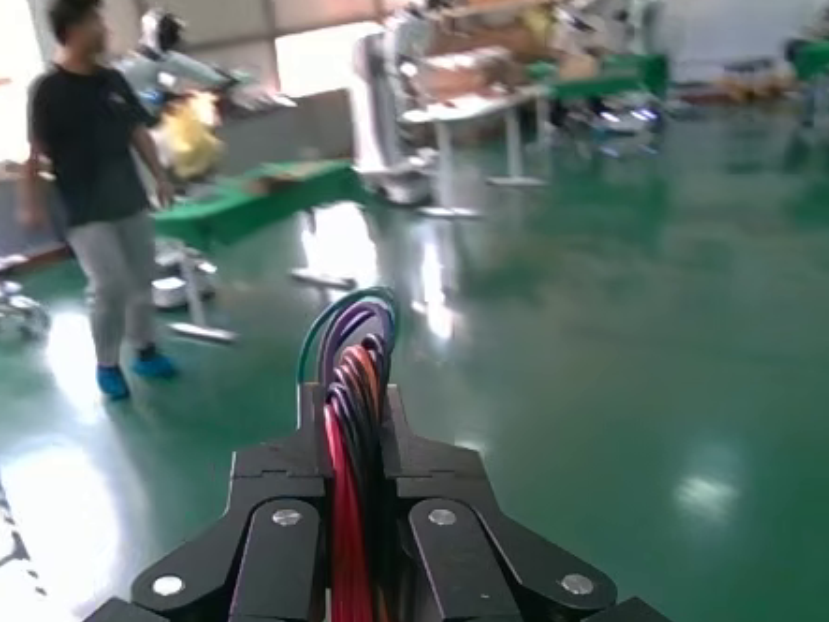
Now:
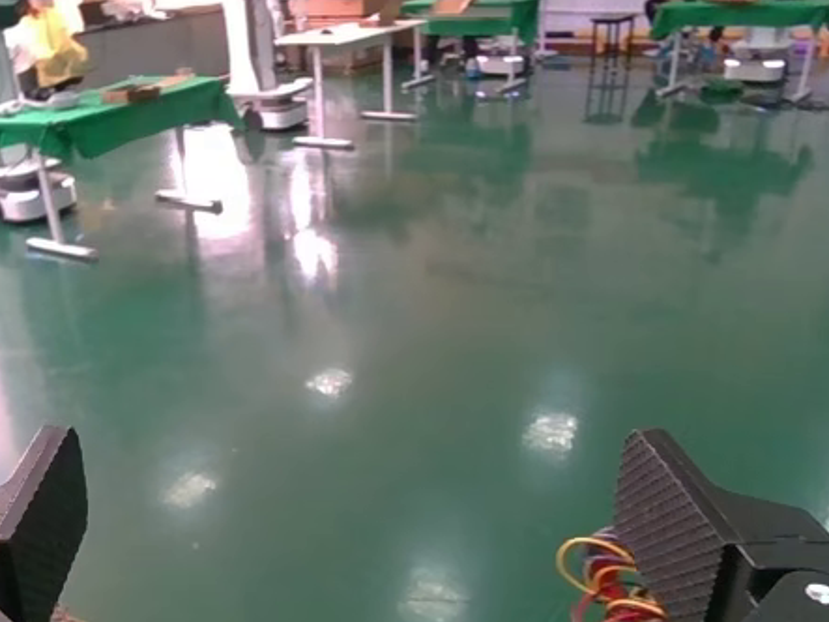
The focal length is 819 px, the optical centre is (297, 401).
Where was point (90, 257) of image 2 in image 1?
[230, 339]
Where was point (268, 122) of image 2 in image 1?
[395, 197]
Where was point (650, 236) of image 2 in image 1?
[808, 290]
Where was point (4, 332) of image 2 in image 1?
[154, 415]
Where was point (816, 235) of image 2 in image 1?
out of view
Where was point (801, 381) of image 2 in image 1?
out of view
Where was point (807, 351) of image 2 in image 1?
out of view
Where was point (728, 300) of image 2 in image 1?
out of view
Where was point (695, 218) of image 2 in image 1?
out of view
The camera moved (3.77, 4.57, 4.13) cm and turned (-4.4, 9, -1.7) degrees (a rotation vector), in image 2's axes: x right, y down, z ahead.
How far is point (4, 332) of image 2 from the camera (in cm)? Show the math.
Match in image 1: (154, 415)
Lens distortion: small
Without the rotation = (154, 415) rotated by (4.4, -9, 1.7) degrees = (17, 345)
Disparity in x = 17 - 4 = 13 px
Pixels from centre = 17 - 297 = -280 px
Depth = (focal length * move right - pixels from centre * move ahead) / disparity = (819 * 3.77 - (-280) * 4.13) / 13 = (3087.63 - (-1156.4)) / 13 = 4244.03 / 13 = 326.5 cm
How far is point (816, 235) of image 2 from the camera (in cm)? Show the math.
Match in image 1: out of view, so can't triangulate
Depth by eye ~ 353.2 cm
